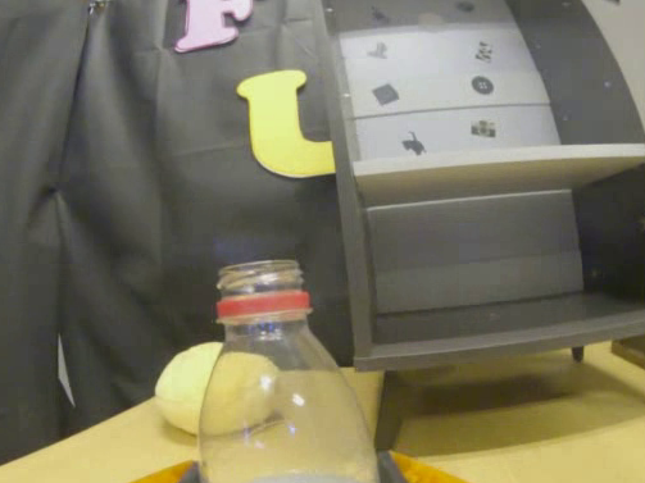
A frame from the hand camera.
Input: How far does the dark cabinet @ 500,164 lie from the point of view of this shot?
Output: 41.1 centimetres
Input: Is the separation between point 473,162 and the camera under 20 centimetres? Return a boolean.
Output: false
Input: I want to know how far point 264,94 is from the camera.
Output: 92.1 centimetres
Input: Need to know how much deeper point 246,131 is than point 594,396.
Output: 47.1 centimetres
